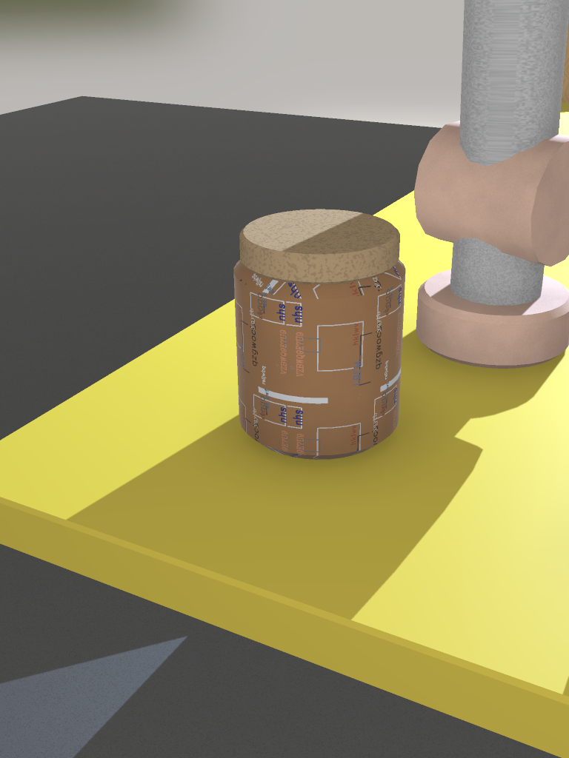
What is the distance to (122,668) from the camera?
143.0 cm

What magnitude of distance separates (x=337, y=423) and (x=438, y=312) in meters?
0.146

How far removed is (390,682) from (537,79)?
1.094 feet

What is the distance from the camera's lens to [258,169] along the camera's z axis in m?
4.337

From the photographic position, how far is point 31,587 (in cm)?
160.7

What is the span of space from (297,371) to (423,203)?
0.177 meters

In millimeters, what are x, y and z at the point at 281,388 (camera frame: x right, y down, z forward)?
(-2, 5, 460)

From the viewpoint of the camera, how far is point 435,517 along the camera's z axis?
16.97 inches

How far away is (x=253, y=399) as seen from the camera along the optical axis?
0.475m

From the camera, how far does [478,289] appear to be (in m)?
0.574

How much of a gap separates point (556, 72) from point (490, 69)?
0.121 feet

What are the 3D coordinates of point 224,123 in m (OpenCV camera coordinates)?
(-0.348, -1.473, 5.374)

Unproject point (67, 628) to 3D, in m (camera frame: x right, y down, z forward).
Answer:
(-0.352, 0.405, 1.511)

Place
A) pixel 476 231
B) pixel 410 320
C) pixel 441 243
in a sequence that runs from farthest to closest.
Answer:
pixel 441 243 > pixel 410 320 > pixel 476 231

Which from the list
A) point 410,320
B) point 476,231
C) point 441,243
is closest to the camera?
point 476,231

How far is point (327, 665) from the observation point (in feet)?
1.252

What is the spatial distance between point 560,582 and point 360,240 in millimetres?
180

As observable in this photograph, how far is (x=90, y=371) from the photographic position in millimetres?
2385

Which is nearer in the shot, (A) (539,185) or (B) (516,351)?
(A) (539,185)

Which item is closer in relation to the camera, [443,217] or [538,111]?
[538,111]

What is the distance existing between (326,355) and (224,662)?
3.585 ft

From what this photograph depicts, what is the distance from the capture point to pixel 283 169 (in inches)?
171.01
